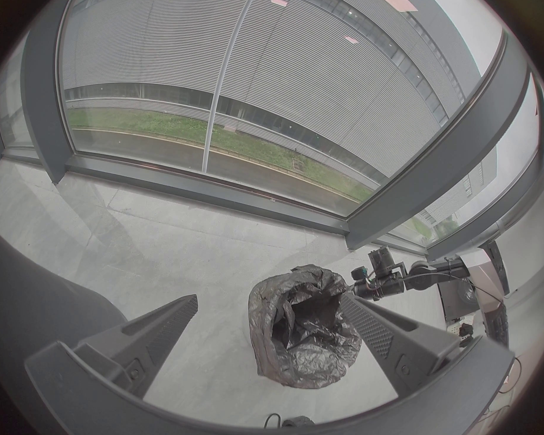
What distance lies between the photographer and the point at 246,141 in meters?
0.453

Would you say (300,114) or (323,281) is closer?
(323,281)

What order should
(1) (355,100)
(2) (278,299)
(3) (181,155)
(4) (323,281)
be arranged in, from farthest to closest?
(3) (181,155) > (1) (355,100) > (4) (323,281) > (2) (278,299)

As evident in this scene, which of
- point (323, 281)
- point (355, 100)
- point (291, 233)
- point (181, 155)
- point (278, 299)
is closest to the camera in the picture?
point (278, 299)

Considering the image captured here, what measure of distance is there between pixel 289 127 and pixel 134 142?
0.543 metres

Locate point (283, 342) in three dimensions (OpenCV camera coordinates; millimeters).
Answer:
(25, 265, 268)

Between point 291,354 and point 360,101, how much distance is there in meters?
0.650

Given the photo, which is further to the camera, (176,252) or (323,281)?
(176,252)

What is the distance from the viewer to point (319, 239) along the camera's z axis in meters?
0.687

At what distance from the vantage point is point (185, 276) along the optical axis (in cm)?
38.9

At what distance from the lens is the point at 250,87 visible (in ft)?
1.063

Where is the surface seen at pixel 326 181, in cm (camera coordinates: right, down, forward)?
(22.0, -14.3, 59.2)

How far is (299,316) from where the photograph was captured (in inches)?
13.84

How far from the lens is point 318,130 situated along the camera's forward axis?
1.401 ft

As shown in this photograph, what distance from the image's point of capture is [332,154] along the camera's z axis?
49.3cm

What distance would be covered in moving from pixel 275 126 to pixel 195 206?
38.4 centimetres

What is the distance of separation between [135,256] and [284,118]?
59.7cm

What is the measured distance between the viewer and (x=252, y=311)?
238 millimetres

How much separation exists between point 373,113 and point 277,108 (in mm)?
294

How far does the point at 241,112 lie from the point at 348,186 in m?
0.497

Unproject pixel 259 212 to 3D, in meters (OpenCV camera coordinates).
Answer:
(-0.049, -0.018, 0.603)

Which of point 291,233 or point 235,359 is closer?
point 235,359

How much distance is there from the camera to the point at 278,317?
0.238 m
